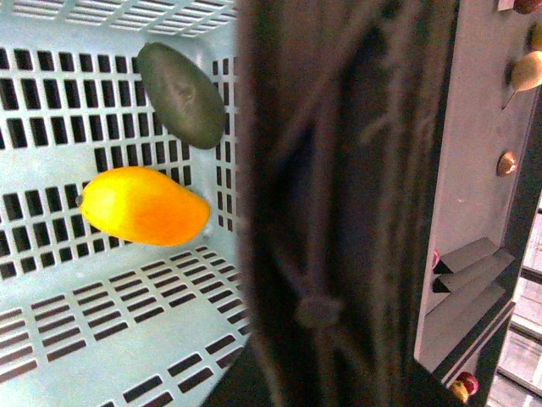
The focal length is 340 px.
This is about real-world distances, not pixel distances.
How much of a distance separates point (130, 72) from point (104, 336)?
210 millimetres

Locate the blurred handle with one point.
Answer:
(329, 213)

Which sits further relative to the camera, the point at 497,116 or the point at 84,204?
the point at 497,116

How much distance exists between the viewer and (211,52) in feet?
0.99

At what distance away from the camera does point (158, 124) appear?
305 mm

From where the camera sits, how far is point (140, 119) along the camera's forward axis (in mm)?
296

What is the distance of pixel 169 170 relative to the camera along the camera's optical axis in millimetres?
320

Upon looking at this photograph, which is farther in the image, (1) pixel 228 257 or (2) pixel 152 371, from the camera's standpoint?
(1) pixel 228 257

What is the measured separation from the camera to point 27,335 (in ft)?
0.77

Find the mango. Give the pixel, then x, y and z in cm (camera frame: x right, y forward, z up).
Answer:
[142,206], at (-10.6, 26.5, -0.6)

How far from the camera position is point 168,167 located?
31.8cm

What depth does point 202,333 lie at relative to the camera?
0.25 metres

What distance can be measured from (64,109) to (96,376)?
0.637 feet

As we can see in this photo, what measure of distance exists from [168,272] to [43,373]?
0.12 m

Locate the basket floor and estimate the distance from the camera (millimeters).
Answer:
[85,338], 238 millimeters

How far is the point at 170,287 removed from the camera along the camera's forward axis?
297mm

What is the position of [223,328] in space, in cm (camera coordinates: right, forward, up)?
(-4.0, 26.1, -10.3)

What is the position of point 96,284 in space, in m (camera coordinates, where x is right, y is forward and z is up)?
(-0.159, 0.291, -0.077)

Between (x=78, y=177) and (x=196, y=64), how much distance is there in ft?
0.47

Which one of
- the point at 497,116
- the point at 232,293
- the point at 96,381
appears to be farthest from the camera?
the point at 497,116
